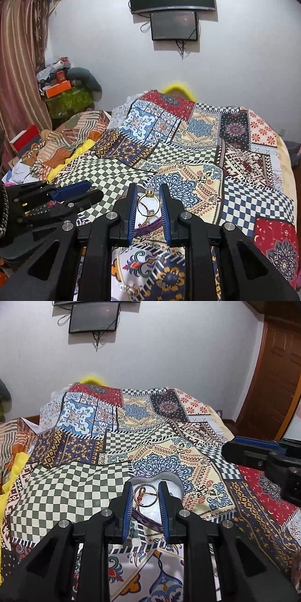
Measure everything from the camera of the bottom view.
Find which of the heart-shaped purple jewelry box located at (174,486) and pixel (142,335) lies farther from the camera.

Pixel (142,335).

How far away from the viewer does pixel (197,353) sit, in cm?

118cm.

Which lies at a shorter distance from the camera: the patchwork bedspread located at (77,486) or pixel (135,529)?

Pixel (135,529).

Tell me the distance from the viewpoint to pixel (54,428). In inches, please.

14in.

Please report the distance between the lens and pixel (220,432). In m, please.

0.55m.

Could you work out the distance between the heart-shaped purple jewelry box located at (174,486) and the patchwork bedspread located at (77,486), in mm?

176mm.

